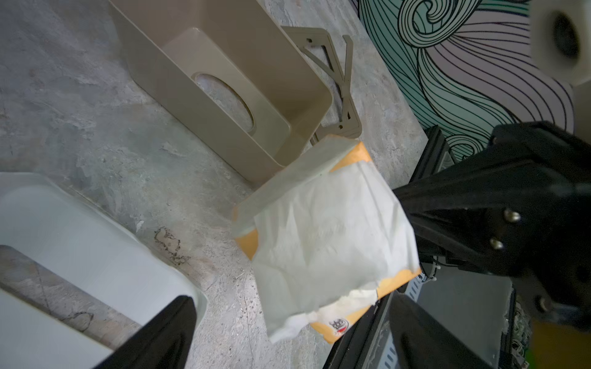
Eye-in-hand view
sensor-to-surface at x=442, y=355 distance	63 millimeters
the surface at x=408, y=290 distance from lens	385 millimeters
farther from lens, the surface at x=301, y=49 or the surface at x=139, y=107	The surface at x=301, y=49
